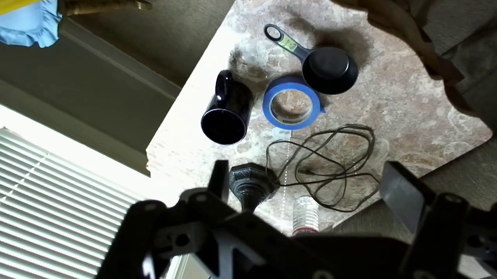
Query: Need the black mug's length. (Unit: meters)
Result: 0.12
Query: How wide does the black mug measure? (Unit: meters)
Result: 0.07
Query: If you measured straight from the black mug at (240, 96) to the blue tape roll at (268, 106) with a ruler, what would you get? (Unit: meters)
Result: 0.06
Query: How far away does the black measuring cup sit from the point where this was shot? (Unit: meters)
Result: 0.50
